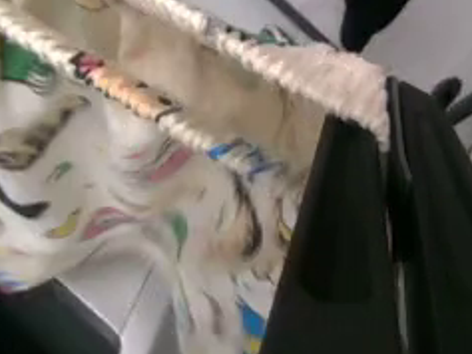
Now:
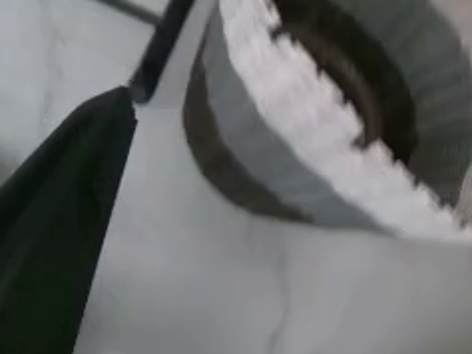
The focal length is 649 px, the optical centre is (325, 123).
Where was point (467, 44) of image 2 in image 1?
out of view
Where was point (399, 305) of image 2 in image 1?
out of view
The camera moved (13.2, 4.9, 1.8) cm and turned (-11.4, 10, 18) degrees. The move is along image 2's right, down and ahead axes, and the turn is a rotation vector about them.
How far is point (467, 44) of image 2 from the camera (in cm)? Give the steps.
Same point in image 1: out of view, so can't triangulate
Depth ≈ 87.8 cm
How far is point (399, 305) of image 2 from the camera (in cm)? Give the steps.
Same point in image 1: out of view, so can't triangulate
Depth ≈ 108.9 cm
